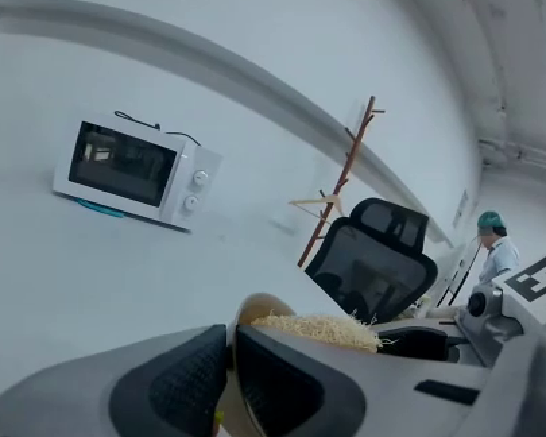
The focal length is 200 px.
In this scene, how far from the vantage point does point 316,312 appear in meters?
0.474

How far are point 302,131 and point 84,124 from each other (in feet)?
3.584

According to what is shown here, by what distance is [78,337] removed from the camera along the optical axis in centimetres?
13.5

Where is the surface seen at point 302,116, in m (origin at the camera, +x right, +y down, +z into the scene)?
(0.190, -0.600, 1.161)

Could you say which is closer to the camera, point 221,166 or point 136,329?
point 136,329

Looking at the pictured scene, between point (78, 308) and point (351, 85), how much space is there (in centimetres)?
148.4

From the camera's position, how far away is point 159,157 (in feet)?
1.516

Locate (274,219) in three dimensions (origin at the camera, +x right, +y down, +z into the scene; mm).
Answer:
(10, 4, 1284)

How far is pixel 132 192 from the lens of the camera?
1.495ft

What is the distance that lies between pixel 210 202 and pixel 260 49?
811mm

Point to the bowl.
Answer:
(254, 313)

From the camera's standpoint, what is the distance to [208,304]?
31.9 centimetres

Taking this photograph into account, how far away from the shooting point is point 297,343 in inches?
3.42

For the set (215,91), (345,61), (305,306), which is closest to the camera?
(305,306)

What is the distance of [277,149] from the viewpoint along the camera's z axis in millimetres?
1146

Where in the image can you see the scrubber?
[317,332]

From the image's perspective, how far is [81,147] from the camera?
35.9cm

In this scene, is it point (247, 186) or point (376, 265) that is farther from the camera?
point (247, 186)

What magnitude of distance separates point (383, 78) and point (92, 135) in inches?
65.06
